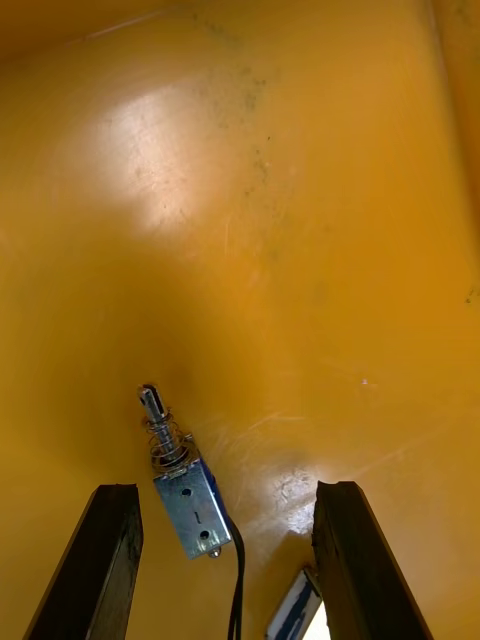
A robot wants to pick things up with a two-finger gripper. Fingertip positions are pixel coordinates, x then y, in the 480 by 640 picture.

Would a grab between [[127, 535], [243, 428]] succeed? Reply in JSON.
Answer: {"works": true}

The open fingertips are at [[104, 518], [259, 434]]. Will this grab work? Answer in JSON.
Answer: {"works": true}

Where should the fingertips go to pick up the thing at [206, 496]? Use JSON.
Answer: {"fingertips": [[117, 486], [233, 431]]}

